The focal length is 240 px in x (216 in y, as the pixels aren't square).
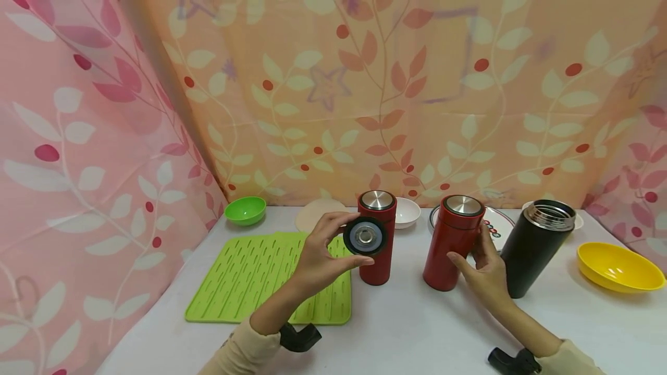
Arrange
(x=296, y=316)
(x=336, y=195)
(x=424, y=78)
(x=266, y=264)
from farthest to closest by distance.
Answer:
(x=336, y=195), (x=266, y=264), (x=424, y=78), (x=296, y=316)

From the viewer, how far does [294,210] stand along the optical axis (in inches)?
28.44

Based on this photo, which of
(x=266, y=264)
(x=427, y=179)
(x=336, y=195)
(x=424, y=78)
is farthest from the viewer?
(x=336, y=195)

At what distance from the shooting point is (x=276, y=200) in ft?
2.521

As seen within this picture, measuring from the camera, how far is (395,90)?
1.705 ft

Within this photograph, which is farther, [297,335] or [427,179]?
[427,179]

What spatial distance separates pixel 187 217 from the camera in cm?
58.0

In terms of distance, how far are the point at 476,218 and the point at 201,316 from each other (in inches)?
20.91

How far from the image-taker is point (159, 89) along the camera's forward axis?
50.0 cm

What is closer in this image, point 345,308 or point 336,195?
point 345,308

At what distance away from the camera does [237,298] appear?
1.623 feet

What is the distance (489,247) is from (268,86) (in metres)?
0.547

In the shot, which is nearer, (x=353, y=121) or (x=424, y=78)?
(x=424, y=78)

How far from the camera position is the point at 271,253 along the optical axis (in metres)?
0.593

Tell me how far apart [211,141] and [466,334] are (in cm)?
70.7

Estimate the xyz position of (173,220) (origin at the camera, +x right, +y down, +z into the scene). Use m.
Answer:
(-0.358, 0.080, 0.541)

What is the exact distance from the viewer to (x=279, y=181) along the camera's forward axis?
2.331 ft

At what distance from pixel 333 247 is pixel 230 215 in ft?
1.419

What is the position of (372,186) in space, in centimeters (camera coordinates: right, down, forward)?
(10.7, -0.3, 67.8)

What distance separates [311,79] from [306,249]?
398 millimetres

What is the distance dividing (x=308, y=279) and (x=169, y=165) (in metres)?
0.437

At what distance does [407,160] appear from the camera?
0.624 meters

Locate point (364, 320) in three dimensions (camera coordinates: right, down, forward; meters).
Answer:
(0.054, 0.269, 0.444)
